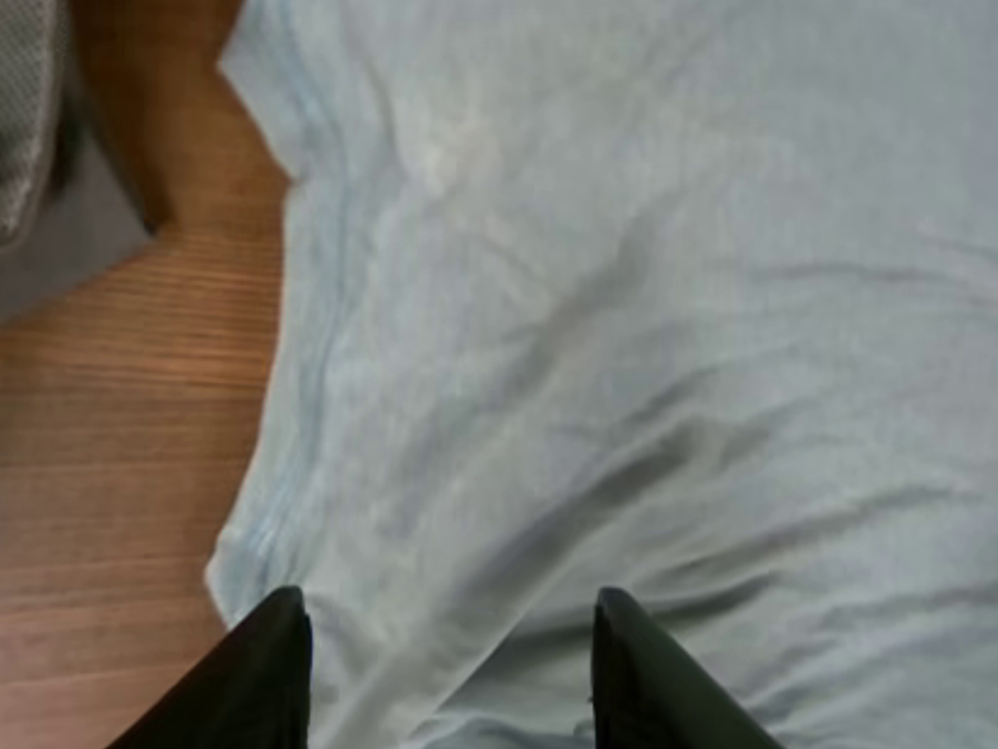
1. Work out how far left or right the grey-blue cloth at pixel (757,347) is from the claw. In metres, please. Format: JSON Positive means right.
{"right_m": 0.11}
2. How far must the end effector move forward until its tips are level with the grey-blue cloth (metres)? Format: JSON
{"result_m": 0.20}
